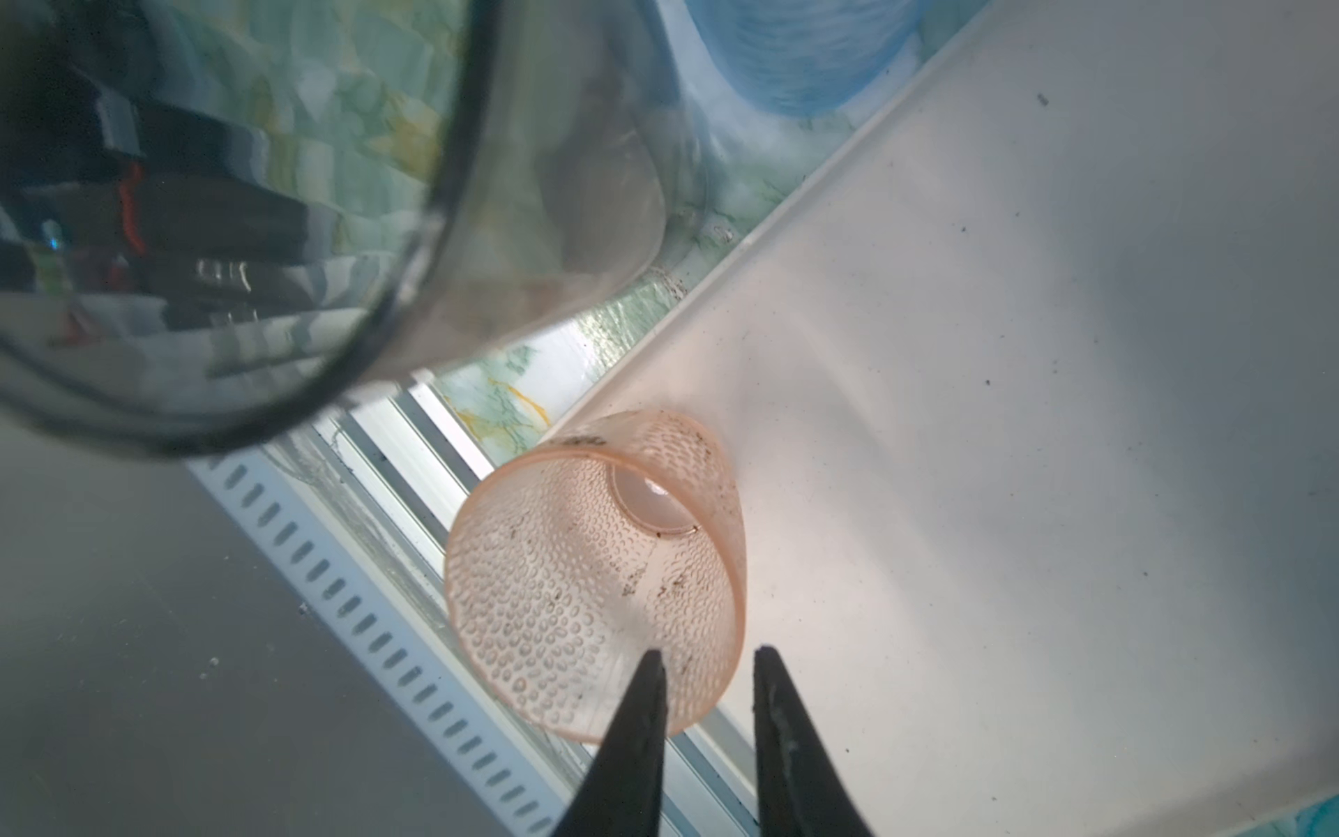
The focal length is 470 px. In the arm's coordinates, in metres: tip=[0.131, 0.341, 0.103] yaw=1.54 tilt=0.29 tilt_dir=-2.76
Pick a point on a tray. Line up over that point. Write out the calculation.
Tray: pixel (1015, 363)
Spot straight below the gripper: (724, 499)
Gap right in the picture ≈ 0.097 m
Gap up in the picture ≈ 0.052 m
Picture right, in the arm's axes = (cos(yaw), sin(yaw)) = (cos(1.54), sin(1.54)) = (0.031, 1.000)
Picture up, in the arm's axes = (-sin(yaw), cos(yaw)) = (-1.000, 0.031)
Move = gap right * picture right + gap up * picture up = 0.097 * (0.031, 1.000) + 0.052 * (-1.000, 0.031) = (-0.049, 0.099) m
New position = tip + move = (0.131, 0.341) + (-0.049, 0.099) = (0.082, 0.440) m
Length of the move = sqrt((-0.049)^2 + 0.099^2) = 0.110 m
Lined up already (within 0.02 m)? 0.110 >= 0.02, so no
